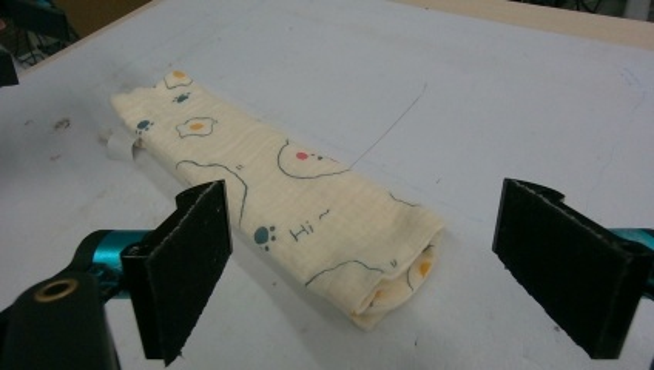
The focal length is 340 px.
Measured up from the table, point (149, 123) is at three centimetres.
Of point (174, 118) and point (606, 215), point (606, 215) is lower.
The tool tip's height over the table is eight centimetres.
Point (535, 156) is zero centimetres above the table.
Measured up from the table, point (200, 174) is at three centimetres.
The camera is eighteen centimetres above the table.
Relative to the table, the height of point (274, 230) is two centimetres.
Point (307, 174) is two centimetres above the table.
